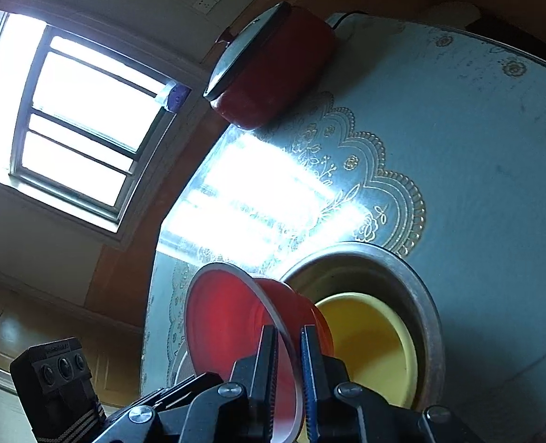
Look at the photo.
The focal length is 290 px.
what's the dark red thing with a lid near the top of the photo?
it looks like a dark red cooking pot with a lid.
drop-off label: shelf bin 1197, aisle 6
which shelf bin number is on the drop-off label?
the shelf bin number is 1197.
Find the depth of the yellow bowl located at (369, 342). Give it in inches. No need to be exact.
From where the picture was taken, the yellow bowl located at (369, 342) is about 7 inches away.
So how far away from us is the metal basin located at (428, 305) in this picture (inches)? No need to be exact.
In camera coordinates, the metal basin located at (428, 305) has a depth of 5 inches.
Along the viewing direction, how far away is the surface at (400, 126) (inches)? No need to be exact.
Looking through the camera, the surface at (400, 126) is about 11 inches away.
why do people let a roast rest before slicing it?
resting helps the meat hold on to its juices when you cut it.
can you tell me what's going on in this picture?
a black gripper is holding a red bowl beside a yellow bowl in a metal basin, on a light blue tablecloth with gold lace patterns near a window.
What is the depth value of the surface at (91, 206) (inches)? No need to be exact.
Looking through the camera, the surface at (91, 206) is about 72 inches away.
